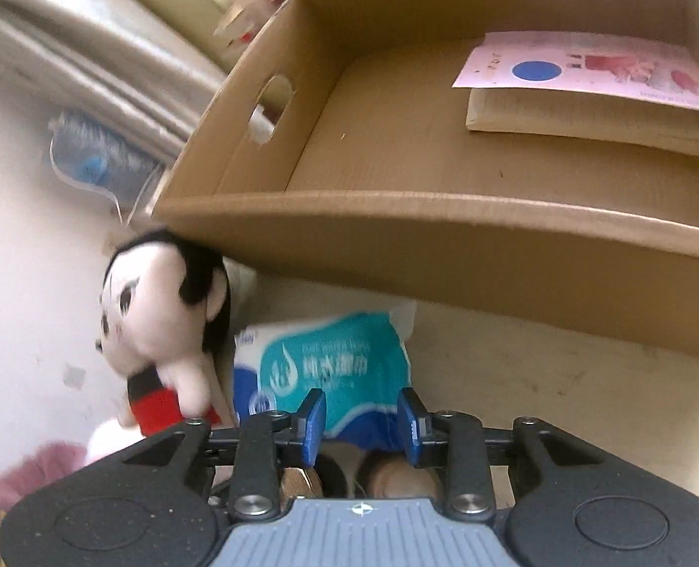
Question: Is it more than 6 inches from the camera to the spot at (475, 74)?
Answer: Yes

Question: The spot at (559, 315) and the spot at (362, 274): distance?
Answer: 4.3 inches

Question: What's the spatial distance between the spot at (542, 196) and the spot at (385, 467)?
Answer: 7.6 inches

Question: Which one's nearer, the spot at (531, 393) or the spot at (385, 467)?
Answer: The spot at (531, 393)

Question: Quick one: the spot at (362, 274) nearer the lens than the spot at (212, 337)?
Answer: Yes

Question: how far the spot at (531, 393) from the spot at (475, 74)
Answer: 8.3 inches

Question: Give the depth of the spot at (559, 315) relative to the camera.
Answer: 6.4 inches

